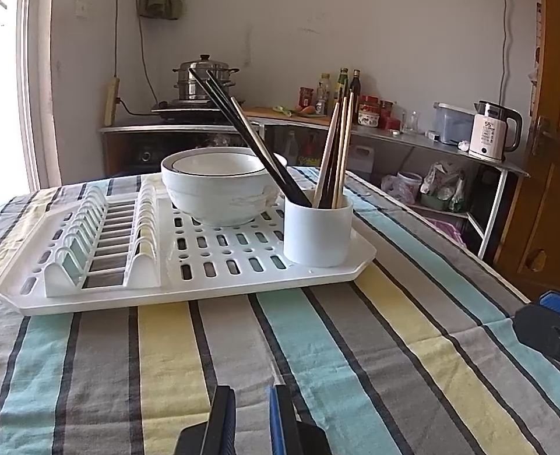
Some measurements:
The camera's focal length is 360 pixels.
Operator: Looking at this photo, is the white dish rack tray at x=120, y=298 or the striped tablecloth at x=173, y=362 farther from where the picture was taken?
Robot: The white dish rack tray
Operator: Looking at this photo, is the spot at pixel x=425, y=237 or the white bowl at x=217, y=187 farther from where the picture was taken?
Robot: The spot at pixel x=425, y=237
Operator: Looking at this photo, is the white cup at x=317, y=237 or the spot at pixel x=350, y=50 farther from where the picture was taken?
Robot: The spot at pixel x=350, y=50
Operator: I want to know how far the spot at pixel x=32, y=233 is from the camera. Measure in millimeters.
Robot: 384 millimeters
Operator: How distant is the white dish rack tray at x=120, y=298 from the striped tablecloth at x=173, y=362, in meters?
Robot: 0.078 meters
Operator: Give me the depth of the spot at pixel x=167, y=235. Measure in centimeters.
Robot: 40.6 centimeters
